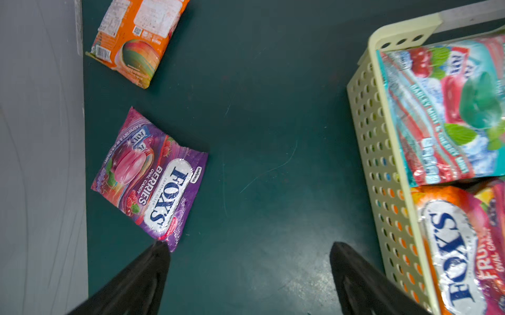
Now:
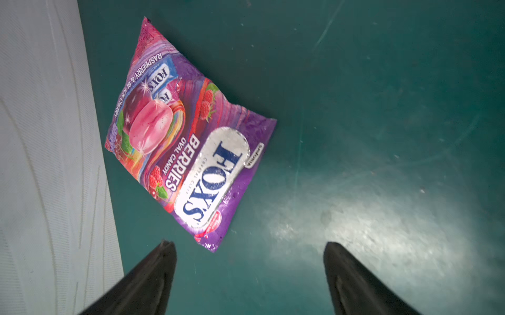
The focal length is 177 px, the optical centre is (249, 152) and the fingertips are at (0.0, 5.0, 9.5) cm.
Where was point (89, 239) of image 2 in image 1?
[59, 273]
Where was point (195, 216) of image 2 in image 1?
[158, 221]
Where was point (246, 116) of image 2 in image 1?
[189, 152]
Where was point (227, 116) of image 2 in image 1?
[178, 152]
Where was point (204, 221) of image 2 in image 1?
[165, 225]
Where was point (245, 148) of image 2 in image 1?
[189, 169]
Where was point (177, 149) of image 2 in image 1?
[148, 176]
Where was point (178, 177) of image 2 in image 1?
[148, 193]
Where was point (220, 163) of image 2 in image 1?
[174, 180]
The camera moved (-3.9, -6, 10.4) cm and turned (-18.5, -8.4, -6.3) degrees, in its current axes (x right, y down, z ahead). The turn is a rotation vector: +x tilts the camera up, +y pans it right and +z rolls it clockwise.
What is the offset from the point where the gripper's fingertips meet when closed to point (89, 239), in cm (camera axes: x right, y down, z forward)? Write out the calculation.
Same point in image 1: (59, 273)
Lens distortion: small
Without the rotation = (59, 273) rotated by (18.5, 8.4, 6.3) degrees = (119, 179)
Parallax in y = 179 − 239 = -60 px
Pixels from centre = 179 − 152 = 27 px
Depth = (focal length × move down − pixels from centre × move ahead) / parallax = (177 × (-6) − 27 × 10.4) / (-60) = (-1062 − 280.8) / (-60) = -1342.8 / (-60) = 22.4 cm
Right of the camera ≈ -20.4 cm
Down from the camera ≈ 10.3 cm
From the fingertips = (right, down, depth) − fingertips = (-20.4, 10.3, 22.4) − (0.0, 5.0, 9.5) = (-20.4, 5.3, 12.9) cm
If I closed now, would that point be between the fingertips? no
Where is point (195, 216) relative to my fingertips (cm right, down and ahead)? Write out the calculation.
Same point in image 1: (158, 221)
Lens distortion: small
Without the rotation = (158, 221) rotated by (18.5, 8.4, 6.3) degrees = (190, 151)
Parallax in y = 151 − 216 = -65 px
Pixels from centre = 151 − 152 = -1 px
Depth = (focal length × move down − pixels from centre × move ahead) / parallax = (177 × (-6) − (-1) × 10.4) / (-65) = (-1062 − (-10.4)) / (-65) = -1051.6 / (-65) = 16.2 cm
Right of the camera ≈ -5.0 cm
Down from the camera ≈ 5.5 cm
From the fingertips = (right, down, depth) − fingertips = (-5.0, 5.5, 16.2) − (0.0, 5.0, 9.5) = (-5.0, 0.5, 6.7) cm
If I closed now, would that point be between the fingertips? no
